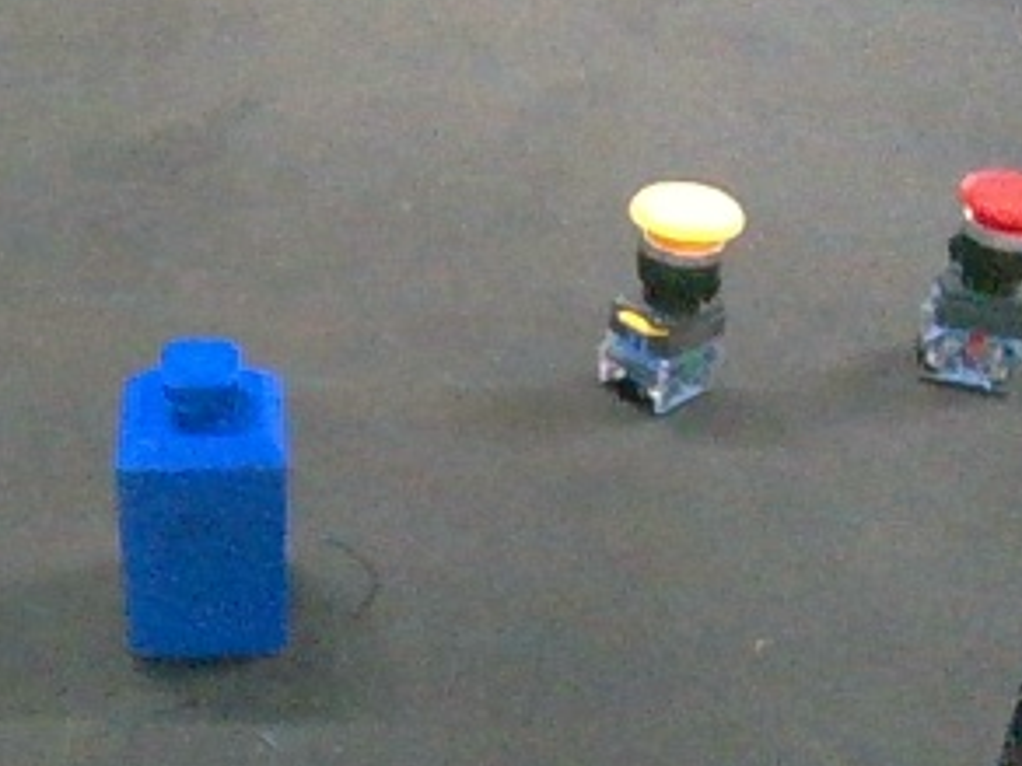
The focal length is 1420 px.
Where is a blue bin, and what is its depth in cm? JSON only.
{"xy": [201, 459], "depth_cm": 38.1}
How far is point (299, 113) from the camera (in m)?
0.796
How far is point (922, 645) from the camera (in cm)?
42.9
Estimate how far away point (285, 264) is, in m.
0.635
